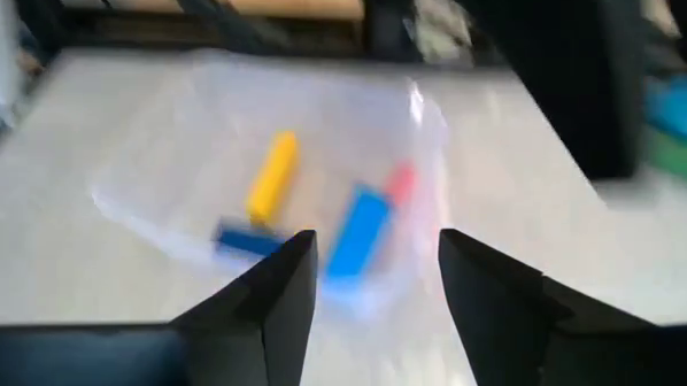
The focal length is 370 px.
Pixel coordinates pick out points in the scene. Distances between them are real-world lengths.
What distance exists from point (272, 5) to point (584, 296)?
470mm

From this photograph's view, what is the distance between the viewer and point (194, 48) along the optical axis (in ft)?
1.323

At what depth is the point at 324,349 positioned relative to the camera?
0.803 feet

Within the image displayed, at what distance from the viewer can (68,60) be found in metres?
0.410

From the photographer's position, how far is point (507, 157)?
0.332 meters

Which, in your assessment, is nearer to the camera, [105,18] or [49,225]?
[49,225]

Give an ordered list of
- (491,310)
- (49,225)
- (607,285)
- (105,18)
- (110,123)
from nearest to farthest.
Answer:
1. (491,310)
2. (607,285)
3. (49,225)
4. (110,123)
5. (105,18)

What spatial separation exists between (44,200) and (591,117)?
383 millimetres

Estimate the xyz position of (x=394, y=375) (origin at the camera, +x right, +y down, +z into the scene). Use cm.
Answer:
(3.2, 11.5, 23.7)

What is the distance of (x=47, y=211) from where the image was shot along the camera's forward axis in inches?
11.96

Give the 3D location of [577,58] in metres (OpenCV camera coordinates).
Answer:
(0.053, -0.031, 0.084)

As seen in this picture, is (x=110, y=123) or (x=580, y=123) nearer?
(x=580, y=123)

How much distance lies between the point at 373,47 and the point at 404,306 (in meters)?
0.257

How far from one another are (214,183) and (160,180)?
49mm

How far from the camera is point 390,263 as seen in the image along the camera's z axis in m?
0.278

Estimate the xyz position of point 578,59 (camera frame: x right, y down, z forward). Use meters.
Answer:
(0.053, -0.030, 0.084)

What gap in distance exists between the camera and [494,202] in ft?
1.006

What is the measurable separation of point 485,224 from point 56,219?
34.6 cm

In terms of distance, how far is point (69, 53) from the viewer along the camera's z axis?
0.412 m

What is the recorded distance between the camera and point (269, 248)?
253 millimetres

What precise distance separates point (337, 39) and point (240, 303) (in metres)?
0.383

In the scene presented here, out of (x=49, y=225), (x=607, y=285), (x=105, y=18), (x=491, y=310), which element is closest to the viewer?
(x=491, y=310)

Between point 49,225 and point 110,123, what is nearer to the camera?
point 49,225
